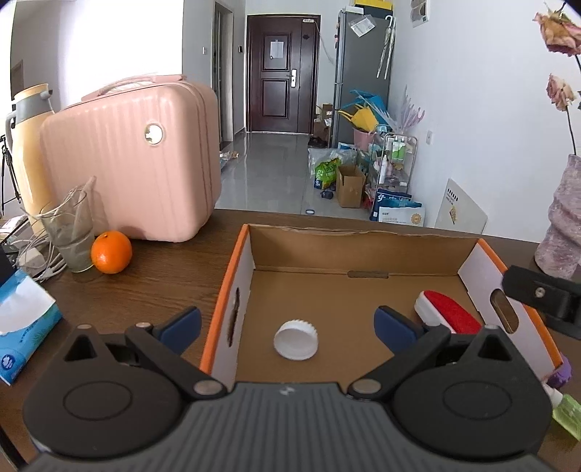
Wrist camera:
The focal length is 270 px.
After setting the jaws for the orange near column 112, row 253 and then reaching for the cardboard box near column 349, row 177, is the jaw gap too wide or too narrow? too narrow
A crop window starts centred on the image; to bring it closer to the orange near column 112, row 253, should it slide left or right? left
Could a hand that only just wraps around the cardboard box near column 349, row 177 manage to wrap around the orange near column 112, row 253? yes
